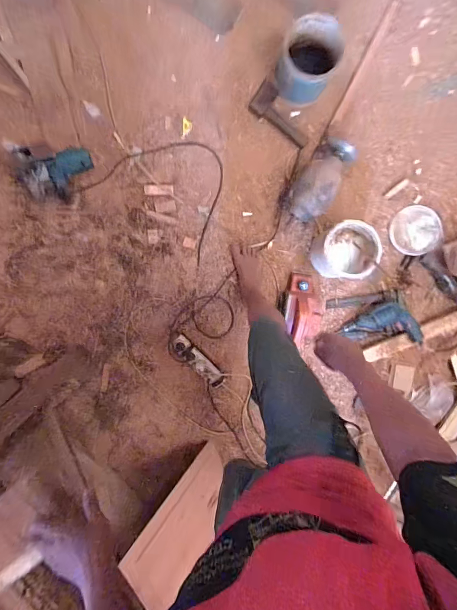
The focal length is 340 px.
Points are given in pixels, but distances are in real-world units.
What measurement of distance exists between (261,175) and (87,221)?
2.283ft

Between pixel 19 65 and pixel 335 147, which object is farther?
pixel 19 65

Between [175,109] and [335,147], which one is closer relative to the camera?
[335,147]

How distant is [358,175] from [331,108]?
27.0 centimetres

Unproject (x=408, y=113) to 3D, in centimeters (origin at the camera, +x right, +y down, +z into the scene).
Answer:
(69.1, -73.6, 132.0)

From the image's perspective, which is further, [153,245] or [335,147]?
[153,245]

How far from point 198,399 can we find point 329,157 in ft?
3.459

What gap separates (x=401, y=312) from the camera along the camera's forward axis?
51.70 inches

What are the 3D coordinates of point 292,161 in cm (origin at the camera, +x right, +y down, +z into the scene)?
(24.0, -54.1, 129.9)

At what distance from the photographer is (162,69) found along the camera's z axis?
4.373 feet

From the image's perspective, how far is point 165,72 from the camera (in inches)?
52.38

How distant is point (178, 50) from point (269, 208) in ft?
2.326

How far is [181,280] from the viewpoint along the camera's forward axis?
135.0 centimetres

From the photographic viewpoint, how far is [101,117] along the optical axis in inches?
52.30

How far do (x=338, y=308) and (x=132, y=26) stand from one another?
4.451ft

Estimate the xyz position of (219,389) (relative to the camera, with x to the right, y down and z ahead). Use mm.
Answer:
(-38, 341, 1385)

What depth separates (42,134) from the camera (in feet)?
4.314

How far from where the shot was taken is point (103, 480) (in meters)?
1.447

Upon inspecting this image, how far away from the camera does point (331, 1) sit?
1.297 meters

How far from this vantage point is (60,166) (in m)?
1.220

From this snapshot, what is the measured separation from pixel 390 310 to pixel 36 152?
1.472 m
